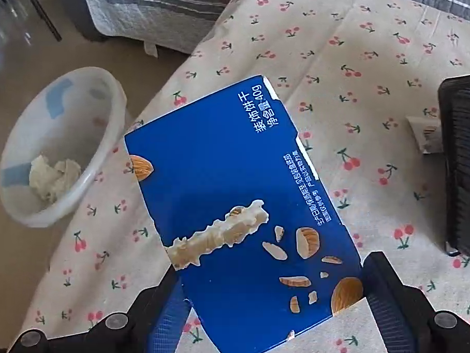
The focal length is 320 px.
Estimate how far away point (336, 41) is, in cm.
28.1
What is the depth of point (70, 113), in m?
0.347
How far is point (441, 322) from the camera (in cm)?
7.1
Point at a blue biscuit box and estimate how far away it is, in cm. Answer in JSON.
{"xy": [254, 238], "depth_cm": 9.9}
